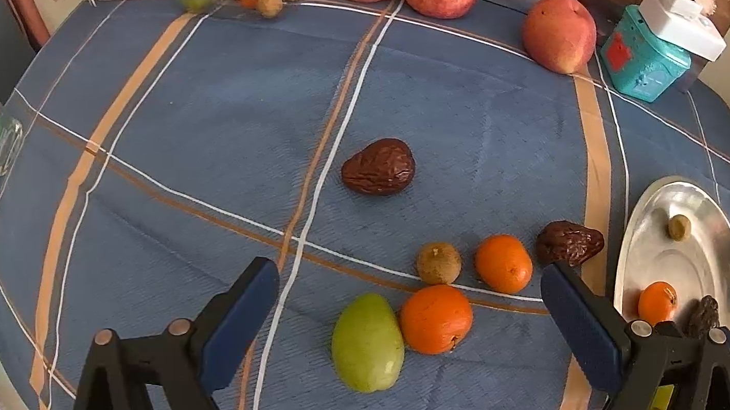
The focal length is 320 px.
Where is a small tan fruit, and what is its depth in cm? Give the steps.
Location: (437, 260)
Edge pixels: (416, 263), (461, 263)
Size in pixels = 461 - 416 = 45 px
Actual size: about 2.5 cm
Depth = focal length * actual size / size in pixels = 320 * 2.5 / 45 = 17.8 cm
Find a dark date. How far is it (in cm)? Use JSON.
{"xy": [563, 240], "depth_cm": 17.5}
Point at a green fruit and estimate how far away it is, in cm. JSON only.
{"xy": [366, 346], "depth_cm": 13.3}
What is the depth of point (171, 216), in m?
0.172
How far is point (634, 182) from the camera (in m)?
0.225
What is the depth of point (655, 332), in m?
0.056
